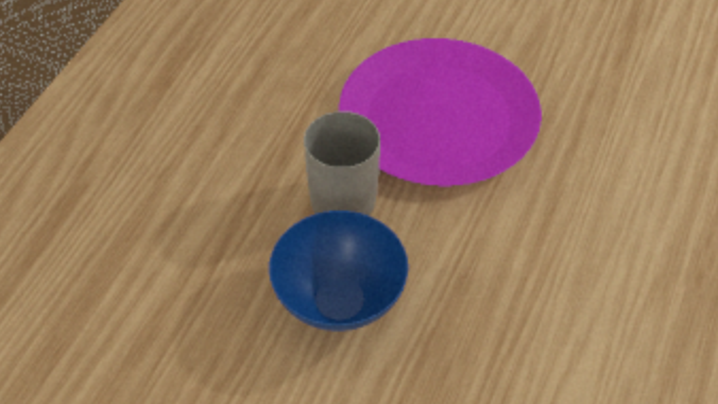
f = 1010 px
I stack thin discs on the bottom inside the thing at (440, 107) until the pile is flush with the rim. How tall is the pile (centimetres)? 1.7 centimetres
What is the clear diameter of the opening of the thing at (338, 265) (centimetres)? 15.3 centimetres
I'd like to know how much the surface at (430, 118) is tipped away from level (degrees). 0°
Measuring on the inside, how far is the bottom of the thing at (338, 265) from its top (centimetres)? 6.9 centimetres
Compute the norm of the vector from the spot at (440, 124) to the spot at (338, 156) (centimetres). 16.2 centimetres
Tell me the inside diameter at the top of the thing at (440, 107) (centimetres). 26.6 centimetres
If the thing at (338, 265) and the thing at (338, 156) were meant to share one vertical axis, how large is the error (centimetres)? 15.0 centimetres
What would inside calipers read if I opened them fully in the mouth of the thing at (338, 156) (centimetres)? 8.7 centimetres
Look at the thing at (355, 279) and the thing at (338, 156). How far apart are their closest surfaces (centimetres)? 2.7 centimetres
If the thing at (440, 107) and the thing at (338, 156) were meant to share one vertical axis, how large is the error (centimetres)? 19.0 centimetres
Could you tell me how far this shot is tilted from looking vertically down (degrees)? 38°
